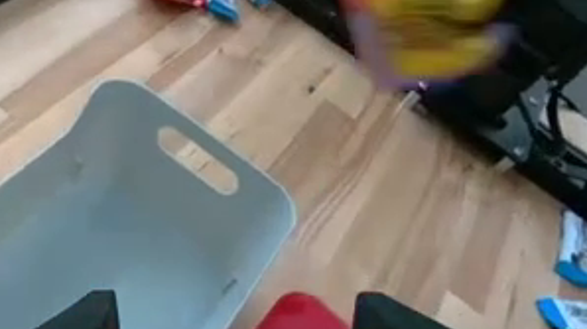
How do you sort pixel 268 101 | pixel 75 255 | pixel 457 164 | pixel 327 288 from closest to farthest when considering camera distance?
pixel 75 255 < pixel 327 288 < pixel 268 101 < pixel 457 164

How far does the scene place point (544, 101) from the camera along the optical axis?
2.352ft

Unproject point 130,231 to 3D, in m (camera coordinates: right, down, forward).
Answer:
(-0.104, 0.043, 0.396)

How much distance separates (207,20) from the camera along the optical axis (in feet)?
1.939

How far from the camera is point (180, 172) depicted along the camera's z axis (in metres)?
0.390

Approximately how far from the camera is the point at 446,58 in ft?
1.096

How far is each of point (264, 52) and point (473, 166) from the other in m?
0.222

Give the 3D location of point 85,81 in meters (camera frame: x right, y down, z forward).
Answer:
(-0.157, -0.063, 0.468)

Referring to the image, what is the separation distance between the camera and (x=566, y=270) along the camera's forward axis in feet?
1.911

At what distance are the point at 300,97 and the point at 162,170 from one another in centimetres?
21.4

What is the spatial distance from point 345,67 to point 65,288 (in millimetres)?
381

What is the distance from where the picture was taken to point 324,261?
18.29 inches

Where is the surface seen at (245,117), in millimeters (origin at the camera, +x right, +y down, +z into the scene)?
(-42, -38, 528)

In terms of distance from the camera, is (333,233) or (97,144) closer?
(97,144)

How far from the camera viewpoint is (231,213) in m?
0.387

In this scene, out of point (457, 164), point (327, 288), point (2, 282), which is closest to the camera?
point (2, 282)

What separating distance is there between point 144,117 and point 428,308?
0.252 m

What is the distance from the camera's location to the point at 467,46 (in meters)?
0.330

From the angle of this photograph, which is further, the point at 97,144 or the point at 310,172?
the point at 310,172

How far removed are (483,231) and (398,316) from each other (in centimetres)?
50.0

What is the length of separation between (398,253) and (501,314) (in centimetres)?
9.2

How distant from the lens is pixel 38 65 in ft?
1.492

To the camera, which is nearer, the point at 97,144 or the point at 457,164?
the point at 97,144
